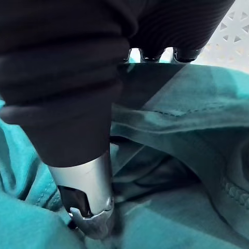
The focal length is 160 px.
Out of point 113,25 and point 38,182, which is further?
point 38,182

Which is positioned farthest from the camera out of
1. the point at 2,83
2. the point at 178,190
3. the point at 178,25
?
the point at 178,190

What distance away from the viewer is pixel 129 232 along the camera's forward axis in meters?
0.090

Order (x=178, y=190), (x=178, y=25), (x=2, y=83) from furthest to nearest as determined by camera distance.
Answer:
(x=178, y=190) → (x=178, y=25) → (x=2, y=83)

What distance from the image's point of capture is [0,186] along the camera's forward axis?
93 millimetres

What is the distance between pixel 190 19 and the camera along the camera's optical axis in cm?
6.7

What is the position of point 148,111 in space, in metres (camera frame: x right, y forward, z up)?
(0.012, 0.081, 0.006)

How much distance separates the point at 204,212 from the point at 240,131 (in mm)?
48

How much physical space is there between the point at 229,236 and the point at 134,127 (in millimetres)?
74

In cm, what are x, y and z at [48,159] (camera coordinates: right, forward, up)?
(-3.0, 6.1, -1.4)

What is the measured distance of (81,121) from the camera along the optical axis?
55mm

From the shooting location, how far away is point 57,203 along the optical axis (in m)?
0.096

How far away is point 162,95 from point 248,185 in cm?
6.1

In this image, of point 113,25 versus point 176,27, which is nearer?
point 113,25

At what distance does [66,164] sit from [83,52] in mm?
41

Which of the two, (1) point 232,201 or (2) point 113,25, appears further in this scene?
(1) point 232,201

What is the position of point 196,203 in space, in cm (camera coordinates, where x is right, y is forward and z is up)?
(4.2, 9.0, -4.6)

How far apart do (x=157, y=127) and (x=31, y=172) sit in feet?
0.276

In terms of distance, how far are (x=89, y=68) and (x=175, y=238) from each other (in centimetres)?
9.3

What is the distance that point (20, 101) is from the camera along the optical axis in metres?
0.049

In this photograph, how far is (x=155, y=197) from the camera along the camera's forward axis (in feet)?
0.315

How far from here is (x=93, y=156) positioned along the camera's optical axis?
6.2 cm

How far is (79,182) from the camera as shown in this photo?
63mm
